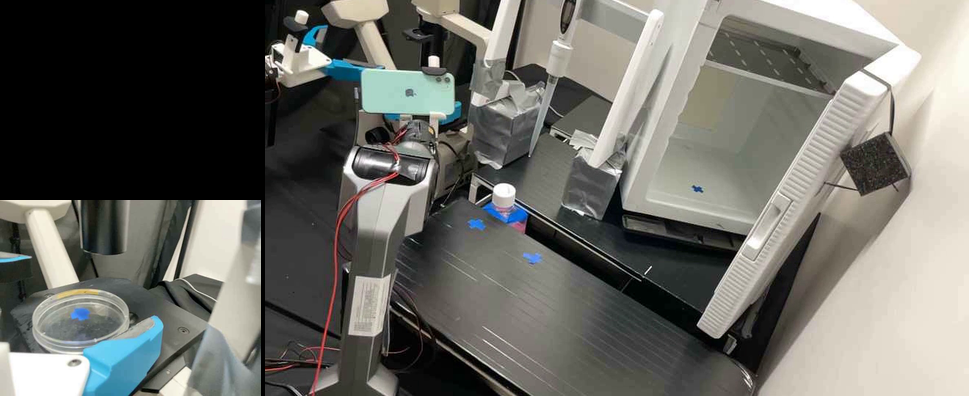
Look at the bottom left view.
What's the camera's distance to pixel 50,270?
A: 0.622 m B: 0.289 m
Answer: B: 0.289 m
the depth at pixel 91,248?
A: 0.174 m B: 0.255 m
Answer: A: 0.174 m
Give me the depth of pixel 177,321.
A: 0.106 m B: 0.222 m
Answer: B: 0.222 m
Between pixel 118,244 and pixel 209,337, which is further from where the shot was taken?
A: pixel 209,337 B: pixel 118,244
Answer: B: pixel 118,244
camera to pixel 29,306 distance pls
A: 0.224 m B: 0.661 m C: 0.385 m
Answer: A: 0.224 m
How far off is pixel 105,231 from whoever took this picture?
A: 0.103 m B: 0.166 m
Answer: B: 0.166 m
